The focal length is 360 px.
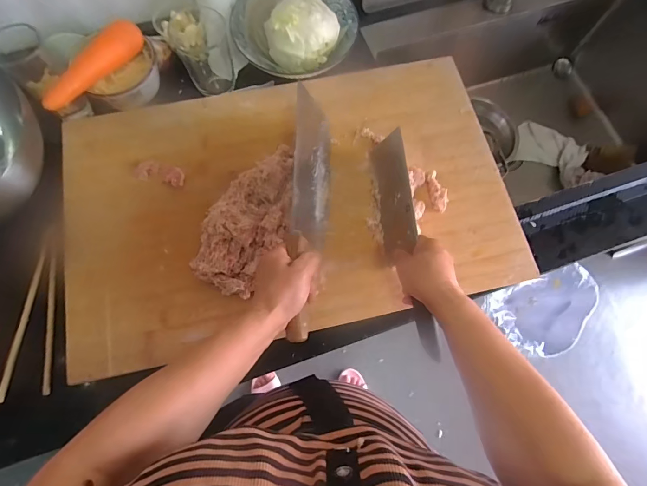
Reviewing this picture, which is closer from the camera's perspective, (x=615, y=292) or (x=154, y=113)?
(x=154, y=113)

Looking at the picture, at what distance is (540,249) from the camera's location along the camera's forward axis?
0.542 meters

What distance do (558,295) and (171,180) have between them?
0.679m

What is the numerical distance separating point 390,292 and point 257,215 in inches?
8.29

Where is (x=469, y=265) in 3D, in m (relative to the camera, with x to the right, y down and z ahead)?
(0.210, 0.032, 0.518)

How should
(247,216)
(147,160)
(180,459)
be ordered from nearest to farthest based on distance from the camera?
(180,459)
(247,216)
(147,160)

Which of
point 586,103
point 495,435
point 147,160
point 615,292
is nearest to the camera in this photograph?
point 495,435

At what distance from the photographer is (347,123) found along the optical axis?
56.7 cm

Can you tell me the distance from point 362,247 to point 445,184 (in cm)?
16.4

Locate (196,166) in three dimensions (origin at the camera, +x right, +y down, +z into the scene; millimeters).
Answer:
(-194, -117, 549)

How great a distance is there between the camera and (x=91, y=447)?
0.255m

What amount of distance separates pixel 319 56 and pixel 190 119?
0.725 ft

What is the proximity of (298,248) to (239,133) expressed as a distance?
259 mm

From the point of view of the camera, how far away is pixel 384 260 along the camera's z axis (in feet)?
1.669

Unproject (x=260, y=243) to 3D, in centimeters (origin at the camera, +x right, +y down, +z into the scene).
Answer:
(-8.6, 0.0, 49.3)

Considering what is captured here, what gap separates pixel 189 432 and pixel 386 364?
963 millimetres

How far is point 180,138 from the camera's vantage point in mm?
556

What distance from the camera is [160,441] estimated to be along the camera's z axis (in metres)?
0.278

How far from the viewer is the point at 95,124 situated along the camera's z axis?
0.550 metres

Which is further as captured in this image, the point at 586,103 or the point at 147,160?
the point at 586,103

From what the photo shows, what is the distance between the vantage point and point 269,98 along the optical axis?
0.584 meters

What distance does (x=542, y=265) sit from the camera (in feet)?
1.763

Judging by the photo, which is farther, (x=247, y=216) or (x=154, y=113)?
(x=154, y=113)
